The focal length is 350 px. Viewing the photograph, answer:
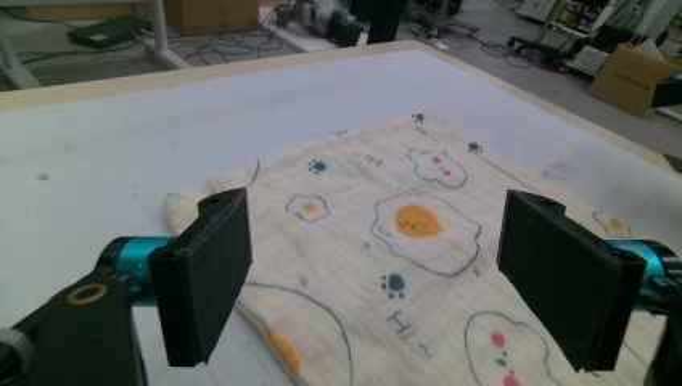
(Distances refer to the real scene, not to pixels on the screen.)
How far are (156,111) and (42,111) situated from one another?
81mm

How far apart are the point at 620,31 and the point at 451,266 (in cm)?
363.3

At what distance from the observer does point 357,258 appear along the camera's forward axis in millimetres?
217

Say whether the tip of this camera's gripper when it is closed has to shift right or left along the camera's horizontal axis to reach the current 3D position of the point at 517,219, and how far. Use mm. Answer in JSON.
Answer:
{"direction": "right", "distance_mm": 38}

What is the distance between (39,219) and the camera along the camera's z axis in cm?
19.8

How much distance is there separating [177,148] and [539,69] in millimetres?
3280

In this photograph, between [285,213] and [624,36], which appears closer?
[285,213]

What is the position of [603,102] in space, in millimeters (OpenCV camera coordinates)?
(1937, -672, 2552)

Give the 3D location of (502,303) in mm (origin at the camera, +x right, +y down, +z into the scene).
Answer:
(98, 67, 211)

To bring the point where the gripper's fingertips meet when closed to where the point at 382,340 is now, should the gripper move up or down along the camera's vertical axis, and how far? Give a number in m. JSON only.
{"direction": "down", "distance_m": 0.068}

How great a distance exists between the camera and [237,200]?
3.67 inches

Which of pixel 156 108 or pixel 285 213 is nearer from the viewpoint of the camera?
pixel 285 213

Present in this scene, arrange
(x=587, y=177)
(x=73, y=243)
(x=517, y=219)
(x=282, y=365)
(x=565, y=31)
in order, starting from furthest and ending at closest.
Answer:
1. (x=565, y=31)
2. (x=587, y=177)
3. (x=73, y=243)
4. (x=282, y=365)
5. (x=517, y=219)

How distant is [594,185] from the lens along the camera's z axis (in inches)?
13.34

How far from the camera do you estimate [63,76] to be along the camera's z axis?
150.0 centimetres

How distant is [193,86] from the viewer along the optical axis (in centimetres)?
34.4

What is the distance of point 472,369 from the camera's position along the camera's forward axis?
6.96 inches

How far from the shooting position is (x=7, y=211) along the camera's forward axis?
7.77 inches

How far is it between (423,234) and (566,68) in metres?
3.436

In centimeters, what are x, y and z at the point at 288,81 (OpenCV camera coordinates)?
(-5.9, -12.5, 39.0)

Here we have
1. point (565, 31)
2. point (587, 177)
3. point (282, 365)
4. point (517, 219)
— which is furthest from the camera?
point (565, 31)

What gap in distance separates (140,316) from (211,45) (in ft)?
7.159

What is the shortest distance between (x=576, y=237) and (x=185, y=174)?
9.36 inches

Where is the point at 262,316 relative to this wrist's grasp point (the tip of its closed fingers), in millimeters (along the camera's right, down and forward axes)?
(-50, 55, 65)

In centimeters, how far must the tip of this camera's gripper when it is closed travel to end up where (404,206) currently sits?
15.4

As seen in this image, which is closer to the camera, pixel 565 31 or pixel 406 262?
pixel 406 262

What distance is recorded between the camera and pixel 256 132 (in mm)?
302
